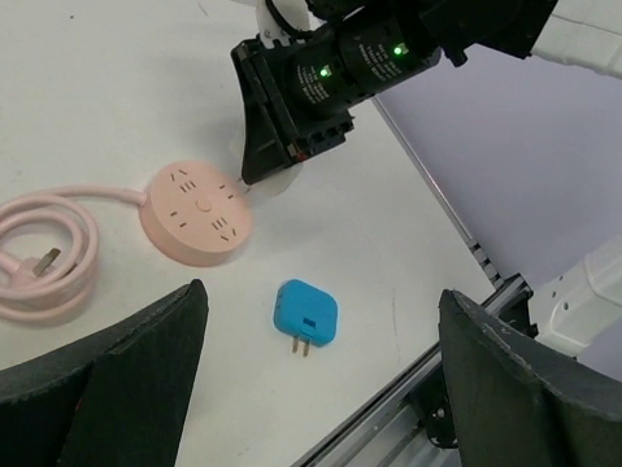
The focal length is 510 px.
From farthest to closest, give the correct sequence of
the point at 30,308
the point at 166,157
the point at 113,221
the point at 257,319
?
the point at 166,157 > the point at 257,319 > the point at 113,221 > the point at 30,308

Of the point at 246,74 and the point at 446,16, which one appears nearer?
the point at 446,16

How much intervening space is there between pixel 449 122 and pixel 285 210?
39.5 centimetres

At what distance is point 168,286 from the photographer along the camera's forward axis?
1.484 feet

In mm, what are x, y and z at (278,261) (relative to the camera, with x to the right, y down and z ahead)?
(-34, 29, 539)

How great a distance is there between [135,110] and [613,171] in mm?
626

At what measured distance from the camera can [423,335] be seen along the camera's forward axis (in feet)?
2.021

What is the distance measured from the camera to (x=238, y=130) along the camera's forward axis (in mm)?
603

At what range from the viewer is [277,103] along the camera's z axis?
0.379 m

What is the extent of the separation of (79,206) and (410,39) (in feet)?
0.892

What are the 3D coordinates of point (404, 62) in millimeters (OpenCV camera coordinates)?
(61, -110, 326)

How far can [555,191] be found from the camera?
75.0 cm

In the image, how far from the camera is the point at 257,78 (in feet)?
1.264

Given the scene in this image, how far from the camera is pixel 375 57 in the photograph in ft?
1.079

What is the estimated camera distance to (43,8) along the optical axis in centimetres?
52.5

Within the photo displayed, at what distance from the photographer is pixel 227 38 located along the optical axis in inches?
26.86

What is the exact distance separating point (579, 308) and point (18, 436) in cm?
47.3

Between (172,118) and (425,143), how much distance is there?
1.558ft

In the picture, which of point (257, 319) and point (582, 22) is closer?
point (582, 22)

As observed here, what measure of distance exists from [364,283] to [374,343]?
74mm

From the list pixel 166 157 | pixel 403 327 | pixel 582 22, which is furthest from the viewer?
pixel 403 327

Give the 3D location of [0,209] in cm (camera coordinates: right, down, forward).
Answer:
(-23.4, -1.8, 39.6)

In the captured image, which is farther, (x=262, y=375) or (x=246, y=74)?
(x=262, y=375)
